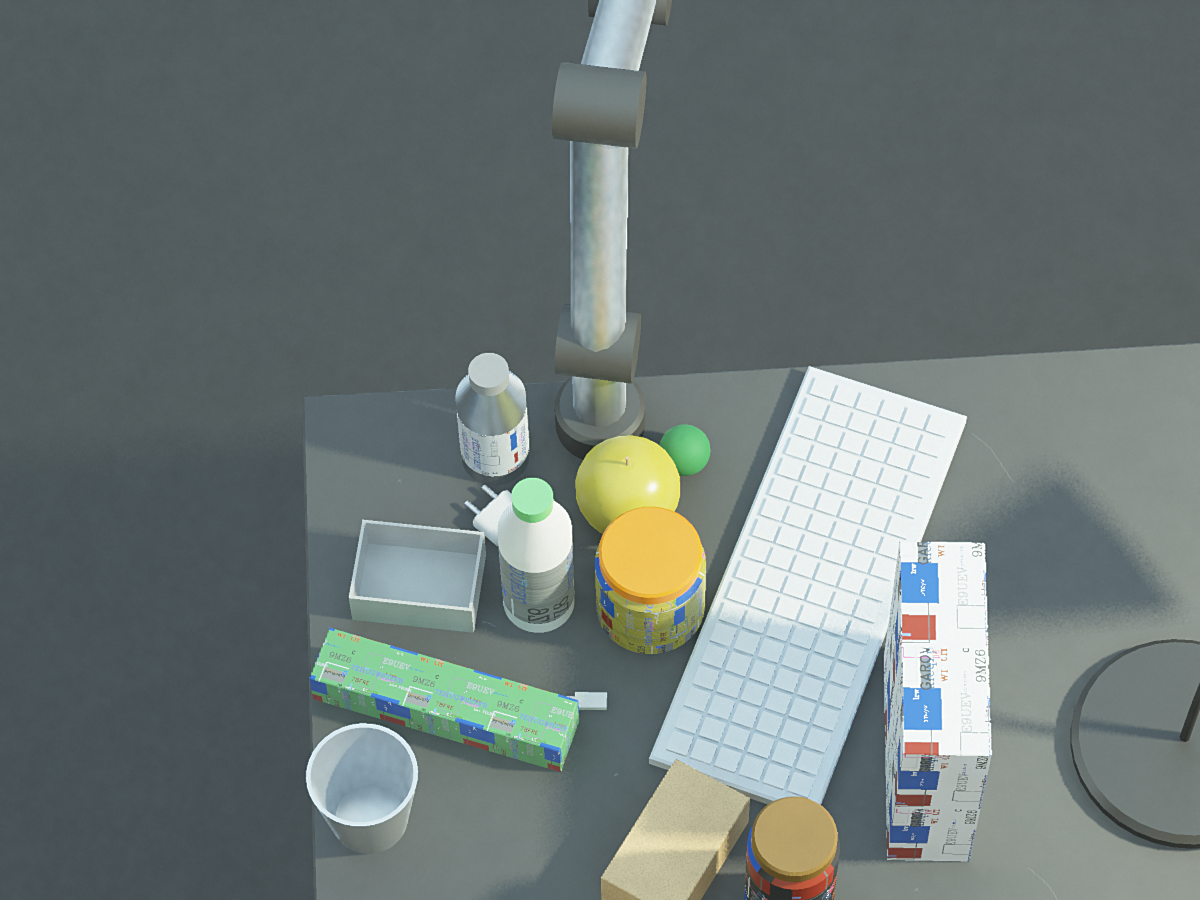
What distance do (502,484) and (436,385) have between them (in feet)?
2.98

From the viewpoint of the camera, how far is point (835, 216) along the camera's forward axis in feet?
12.17

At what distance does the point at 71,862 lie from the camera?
11.040ft

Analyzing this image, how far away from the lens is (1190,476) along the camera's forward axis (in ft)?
8.90

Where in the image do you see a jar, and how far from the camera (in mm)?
[792,852], 2407 mm

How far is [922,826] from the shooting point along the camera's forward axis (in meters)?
2.50

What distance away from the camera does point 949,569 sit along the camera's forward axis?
2463 mm

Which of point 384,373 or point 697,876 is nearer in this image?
point 697,876

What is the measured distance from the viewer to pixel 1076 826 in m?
2.57

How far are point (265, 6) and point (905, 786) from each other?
1685 millimetres

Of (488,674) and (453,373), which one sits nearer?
(488,674)

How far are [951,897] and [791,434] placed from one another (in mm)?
393

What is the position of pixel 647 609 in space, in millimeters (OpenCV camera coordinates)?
(35, 117, 2576)

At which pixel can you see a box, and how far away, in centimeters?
(445, 699), 258.7 centimeters

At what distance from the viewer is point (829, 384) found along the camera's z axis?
107.75 inches

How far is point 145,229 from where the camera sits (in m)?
3.71

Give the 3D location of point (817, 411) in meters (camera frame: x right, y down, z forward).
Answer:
(0.169, -0.030, 2.725)

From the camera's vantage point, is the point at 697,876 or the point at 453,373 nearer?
the point at 697,876

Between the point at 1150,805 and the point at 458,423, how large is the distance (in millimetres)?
592
